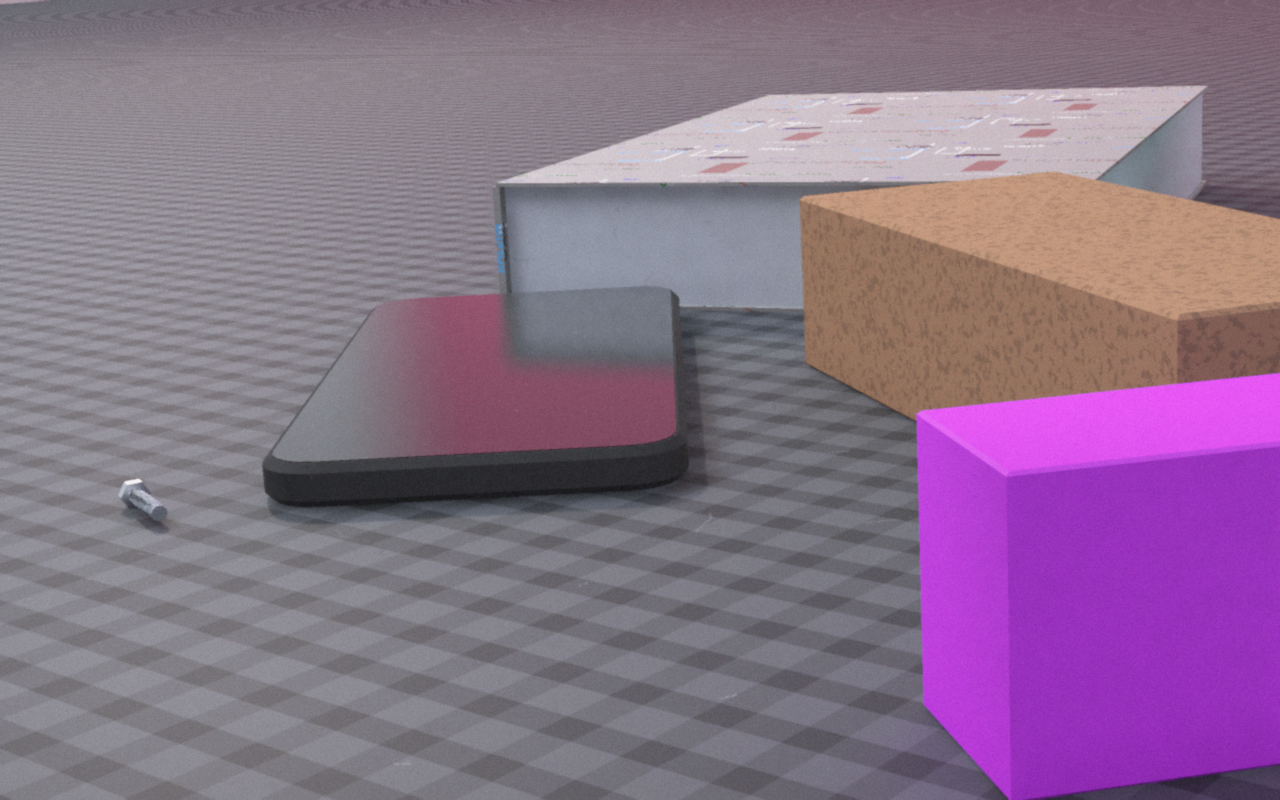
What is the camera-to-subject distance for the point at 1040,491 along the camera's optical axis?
0.214 metres

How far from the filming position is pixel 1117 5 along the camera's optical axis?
174.1 cm

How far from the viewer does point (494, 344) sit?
44.1cm

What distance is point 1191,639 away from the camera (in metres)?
0.221

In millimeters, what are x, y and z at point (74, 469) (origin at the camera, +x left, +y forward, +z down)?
(110, 388, 13)

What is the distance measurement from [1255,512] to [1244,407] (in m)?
0.018

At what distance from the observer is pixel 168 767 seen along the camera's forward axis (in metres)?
0.245

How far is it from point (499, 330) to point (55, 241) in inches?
11.65

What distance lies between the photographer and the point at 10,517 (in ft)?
1.173

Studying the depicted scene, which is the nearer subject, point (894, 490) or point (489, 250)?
point (894, 490)

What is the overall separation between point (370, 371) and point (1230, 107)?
58.9 centimetres

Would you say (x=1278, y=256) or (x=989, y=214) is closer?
(x=1278, y=256)

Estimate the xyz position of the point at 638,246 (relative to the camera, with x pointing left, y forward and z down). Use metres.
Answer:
(0.000, 0.512, -0.039)

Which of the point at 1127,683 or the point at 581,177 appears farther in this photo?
the point at 581,177

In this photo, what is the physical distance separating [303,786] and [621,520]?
0.352ft

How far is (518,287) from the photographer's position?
528mm

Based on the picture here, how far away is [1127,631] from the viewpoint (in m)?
0.219
